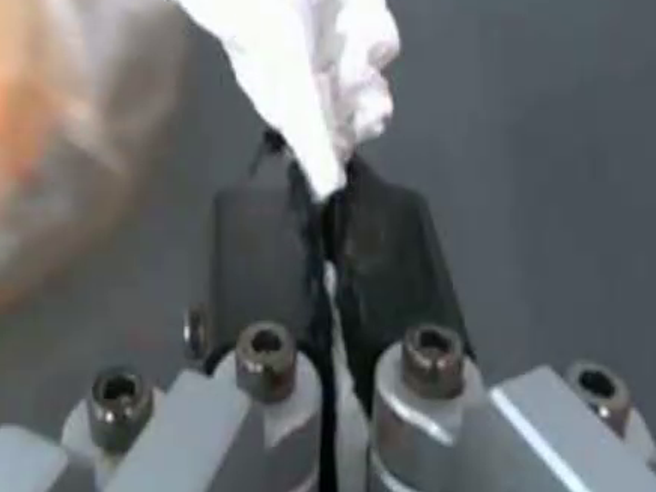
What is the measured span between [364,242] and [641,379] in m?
0.076

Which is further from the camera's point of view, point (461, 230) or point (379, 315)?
point (461, 230)

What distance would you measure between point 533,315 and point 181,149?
0.083m

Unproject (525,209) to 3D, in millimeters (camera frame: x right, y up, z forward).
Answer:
(44, 7, 175)

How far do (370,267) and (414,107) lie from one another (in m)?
0.078

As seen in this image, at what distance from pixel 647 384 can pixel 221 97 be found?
105 millimetres

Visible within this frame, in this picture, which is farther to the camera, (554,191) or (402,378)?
(554,191)

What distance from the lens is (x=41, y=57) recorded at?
133mm

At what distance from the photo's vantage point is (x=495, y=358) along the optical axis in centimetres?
15.9

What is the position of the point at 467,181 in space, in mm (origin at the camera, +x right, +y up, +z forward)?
(32, 12, 177)

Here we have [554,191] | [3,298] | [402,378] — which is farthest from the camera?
[554,191]

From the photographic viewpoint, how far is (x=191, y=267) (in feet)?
0.527

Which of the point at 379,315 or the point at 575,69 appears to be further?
the point at 575,69

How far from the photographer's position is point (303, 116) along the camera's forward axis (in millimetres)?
125

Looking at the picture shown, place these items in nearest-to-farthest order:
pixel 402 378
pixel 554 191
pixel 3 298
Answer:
1. pixel 402 378
2. pixel 3 298
3. pixel 554 191

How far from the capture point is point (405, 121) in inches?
7.17

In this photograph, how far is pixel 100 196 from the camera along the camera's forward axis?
0.152 metres

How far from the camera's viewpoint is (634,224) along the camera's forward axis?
0.577ft

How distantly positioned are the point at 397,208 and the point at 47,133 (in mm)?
67

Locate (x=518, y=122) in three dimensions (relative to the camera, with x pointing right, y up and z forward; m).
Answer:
(0.046, 0.023, 0.185)

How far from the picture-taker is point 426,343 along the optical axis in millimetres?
100

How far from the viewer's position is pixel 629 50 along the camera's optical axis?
0.651 feet
